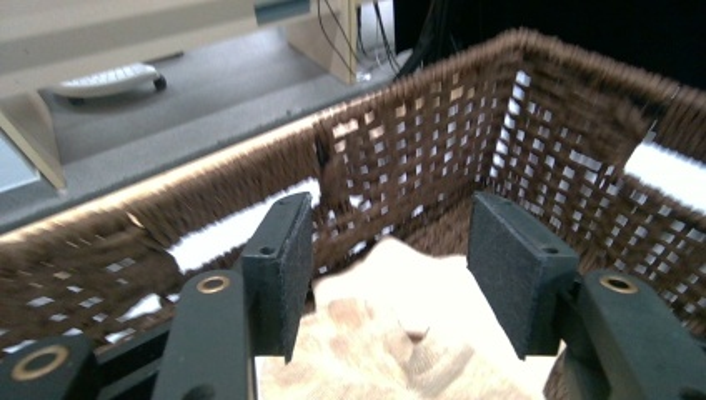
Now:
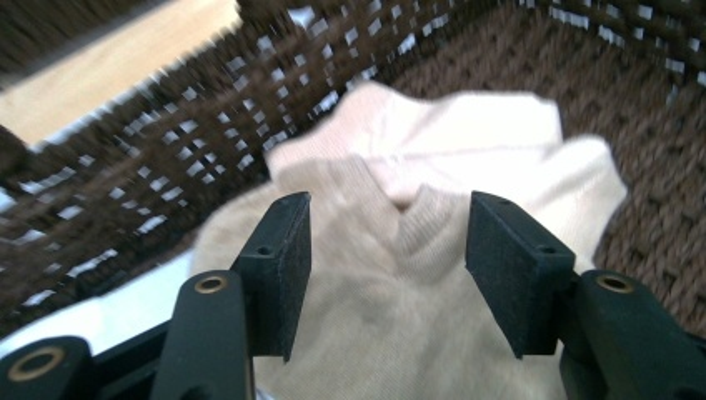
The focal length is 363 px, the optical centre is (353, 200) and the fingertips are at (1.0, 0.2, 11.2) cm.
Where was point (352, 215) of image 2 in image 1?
[379, 341]
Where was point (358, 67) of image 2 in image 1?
[384, 222]
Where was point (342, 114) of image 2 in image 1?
[370, 258]
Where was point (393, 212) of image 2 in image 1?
[408, 342]
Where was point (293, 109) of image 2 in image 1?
[336, 248]
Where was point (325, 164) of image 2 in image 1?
[362, 301]
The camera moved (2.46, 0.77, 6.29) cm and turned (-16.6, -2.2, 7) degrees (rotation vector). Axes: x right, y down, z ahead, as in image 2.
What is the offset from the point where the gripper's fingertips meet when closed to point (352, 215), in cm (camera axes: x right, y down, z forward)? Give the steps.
Match in image 1: (379, 341)
Lens distortion: small
Corrected for the turn = (379, 341) rotated by (16.6, 2.2, -7) degrees = (401, 225)
Shift in x = 401 - 352 = 49 px
Pixels from centre = 401 - 353 = 48 px
Depth = (focal length · move right - pixels from centre · move ahead) / shift = (363 · 2.46 - 48 · 6.29) / 49 = (892.98 - 301.92) / 49 = 591.06 / 49 = 12.1 cm
Right of the camera = (x - centre x) · depth / focal length = (352 - 353) · 12.1 / 363 = 0.0 cm
Down from the camera = (y - centre y) · depth / focal length = (215 - 200) · 12.1 / 363 = 0.5 cm
From the fingertips = (right, down, depth) - fingertips = (0.0, 0.5, 12.1) - (1.0, 0.2, 11.2) = (-1.0, 0.3, 0.9) cm
Would closing now pinch that exact spot? maybe
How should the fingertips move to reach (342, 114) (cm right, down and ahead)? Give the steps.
Match in image 1: (370, 258)
Lens distortion: small
Corrected for the turn = (370, 258) rotated by (16.6, 2.2, -7) degrees = (384, 149)
Shift in x = 384 - 342 = 42 px
Pixels from centre = 384 - 353 = 31 px
Depth = (focal length · move right - pixels from centre · move ahead) / shift = (363 · 2.46 - 31 · 6.29) / 42 = (892.98 - 194.99) / 42 = 697.99 / 42 = 16.6 cm
Right of the camera = (x - centre x) · depth / focal length = (342 - 353) · 16.6 / 363 = -0.5 cm
Down from the camera = (y - centre y) · depth / focal length = (114 - 200) · 16.6 / 363 = -3.9 cm
From the fingertips = (right, down, depth) - fingertips = (-0.5, -3.9, 16.6) - (1.0, 0.2, 11.2) = (-1.5, -4.1, 5.4) cm
Would closing now pinch that exact spot? no
